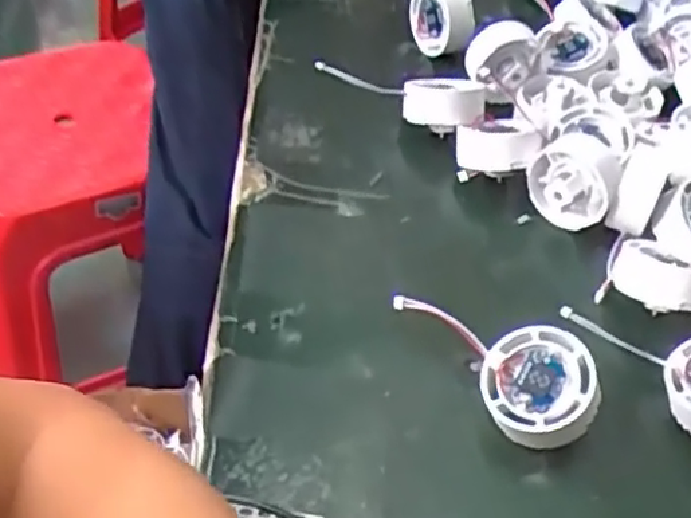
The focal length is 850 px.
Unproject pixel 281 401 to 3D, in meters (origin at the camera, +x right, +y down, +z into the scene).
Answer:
(-0.032, 0.070, 0.419)

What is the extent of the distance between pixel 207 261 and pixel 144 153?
148 mm

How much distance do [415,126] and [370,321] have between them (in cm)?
18.0

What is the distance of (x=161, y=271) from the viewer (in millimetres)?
1016

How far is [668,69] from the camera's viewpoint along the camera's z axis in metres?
0.640

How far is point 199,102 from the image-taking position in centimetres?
91.5

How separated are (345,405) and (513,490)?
0.090 m

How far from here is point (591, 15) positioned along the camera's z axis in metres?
0.658

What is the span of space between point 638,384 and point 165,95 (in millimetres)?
649

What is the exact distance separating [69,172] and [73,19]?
122.1 cm

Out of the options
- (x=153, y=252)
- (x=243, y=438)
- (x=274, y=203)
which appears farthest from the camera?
(x=153, y=252)

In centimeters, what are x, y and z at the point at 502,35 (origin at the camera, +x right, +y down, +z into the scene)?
(11.2, -15.9, 60.4)

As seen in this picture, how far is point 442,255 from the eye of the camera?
0.514 metres

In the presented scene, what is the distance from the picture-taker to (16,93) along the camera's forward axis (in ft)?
3.513

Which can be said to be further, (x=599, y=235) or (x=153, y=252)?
(x=153, y=252)

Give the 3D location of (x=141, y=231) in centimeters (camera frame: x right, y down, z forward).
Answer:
(-24.8, -3.3, 103.7)

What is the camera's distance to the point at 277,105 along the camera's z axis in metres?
0.600

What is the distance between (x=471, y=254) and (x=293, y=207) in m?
0.114

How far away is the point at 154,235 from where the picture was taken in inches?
39.80

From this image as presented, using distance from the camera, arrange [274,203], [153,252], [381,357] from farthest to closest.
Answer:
[153,252] → [274,203] → [381,357]

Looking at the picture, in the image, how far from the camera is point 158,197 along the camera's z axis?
3.299 feet

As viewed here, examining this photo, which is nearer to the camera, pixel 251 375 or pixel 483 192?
pixel 251 375
